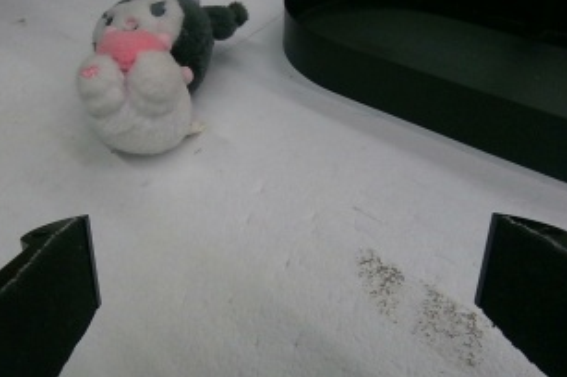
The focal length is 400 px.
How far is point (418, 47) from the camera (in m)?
0.273
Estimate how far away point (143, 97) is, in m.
0.174
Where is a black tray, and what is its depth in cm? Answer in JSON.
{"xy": [503, 69], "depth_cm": 25.2}
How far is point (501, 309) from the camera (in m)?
0.088
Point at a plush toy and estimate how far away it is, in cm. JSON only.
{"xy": [141, 72], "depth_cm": 17.2}
